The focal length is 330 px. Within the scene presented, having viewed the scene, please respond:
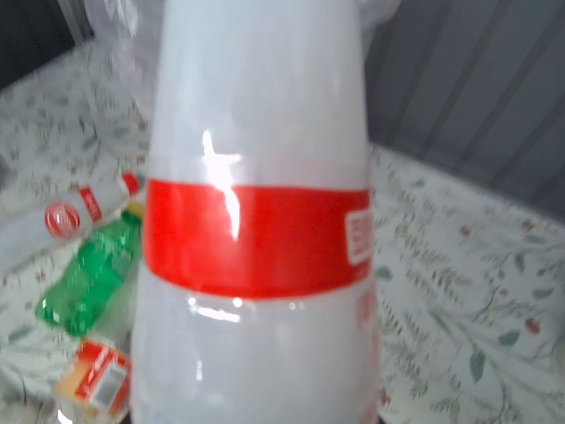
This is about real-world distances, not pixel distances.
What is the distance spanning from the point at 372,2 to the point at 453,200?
1.180ft

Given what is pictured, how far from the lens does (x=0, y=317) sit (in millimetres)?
359

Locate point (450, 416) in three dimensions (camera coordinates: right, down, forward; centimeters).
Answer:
(16.8, 19.3, 35.0)

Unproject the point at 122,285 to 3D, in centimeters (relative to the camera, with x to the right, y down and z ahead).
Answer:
(-18.1, 7.7, 35.8)

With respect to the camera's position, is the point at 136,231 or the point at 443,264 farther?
the point at 443,264

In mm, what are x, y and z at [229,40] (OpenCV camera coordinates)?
(-10, -30, 61)

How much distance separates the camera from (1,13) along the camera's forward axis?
593 millimetres

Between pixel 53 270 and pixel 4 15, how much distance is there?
532mm

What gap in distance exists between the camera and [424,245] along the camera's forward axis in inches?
18.24

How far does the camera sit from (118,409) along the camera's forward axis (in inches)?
11.81

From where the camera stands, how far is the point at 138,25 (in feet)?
0.706

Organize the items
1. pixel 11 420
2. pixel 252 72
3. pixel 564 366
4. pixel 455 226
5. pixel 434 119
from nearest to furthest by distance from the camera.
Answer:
1. pixel 252 72
2. pixel 11 420
3. pixel 564 366
4. pixel 455 226
5. pixel 434 119

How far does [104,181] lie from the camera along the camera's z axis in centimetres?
48.1

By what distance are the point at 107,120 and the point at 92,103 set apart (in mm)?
61

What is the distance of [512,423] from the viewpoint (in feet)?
1.158

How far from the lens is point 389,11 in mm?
242

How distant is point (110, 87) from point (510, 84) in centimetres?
63.8

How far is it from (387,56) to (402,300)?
321mm

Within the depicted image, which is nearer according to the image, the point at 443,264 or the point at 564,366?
the point at 564,366

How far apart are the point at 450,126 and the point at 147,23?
46.2 centimetres

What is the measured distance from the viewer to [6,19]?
60.5cm

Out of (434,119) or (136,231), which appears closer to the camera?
(136,231)

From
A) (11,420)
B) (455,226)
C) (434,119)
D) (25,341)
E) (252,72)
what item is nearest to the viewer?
(252,72)
